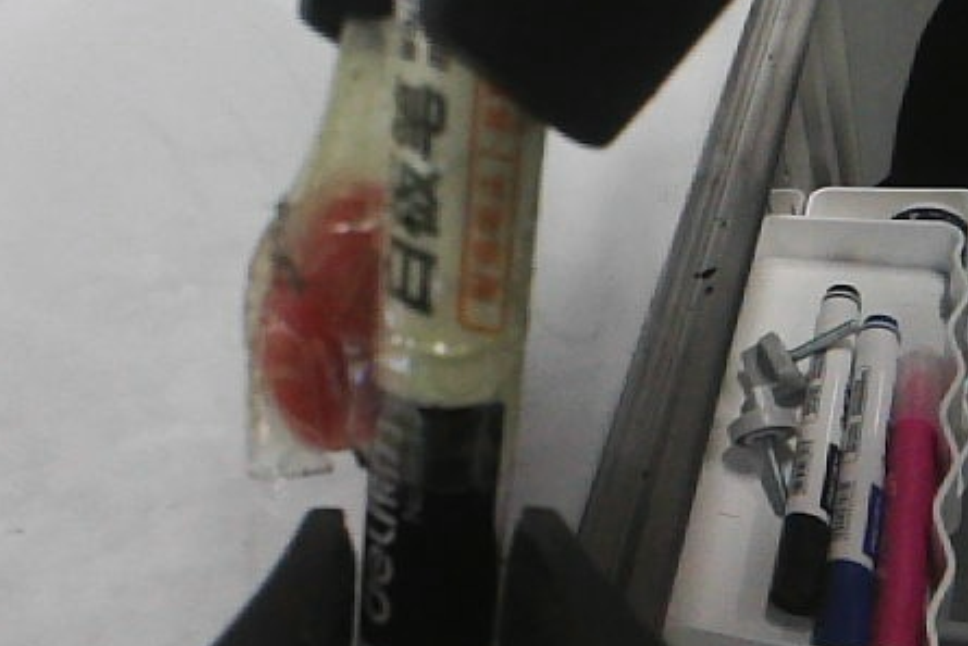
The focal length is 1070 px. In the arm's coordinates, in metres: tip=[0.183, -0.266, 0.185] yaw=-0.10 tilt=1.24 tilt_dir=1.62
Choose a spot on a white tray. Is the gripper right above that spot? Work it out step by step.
White tray: at (795, 642)
Going straight down, the gripper lands at: (423, 585)
Error right in the image ≈ 0.035 m
Error up in the image ≈ 0.125 m (as if seen from straight overhead; perspective puts the point's pixel below the landing spot)
Image right, in the arm's axes = (cos(yaw), sin(yaw)) = (cos(-0.10), sin(-0.10)) = (0.995, -0.100)
Image up, in the arm's axes = (-sin(yaw), cos(yaw)) = (0.100, 0.995)
Move = error right · image right + error up · image up = 0.035 · (0.995, -0.100) + 0.125 · (0.100, 0.995) = (0.047, 0.121) m
Target = tip + move = (0.183, -0.266) + (0.047, 0.121) = (0.230, -0.145) m
Length of the move = √(0.047² + 0.121²) = 0.130 m
Lined up (within 0.02 m)? 0.130 ≥ 0.02, so no
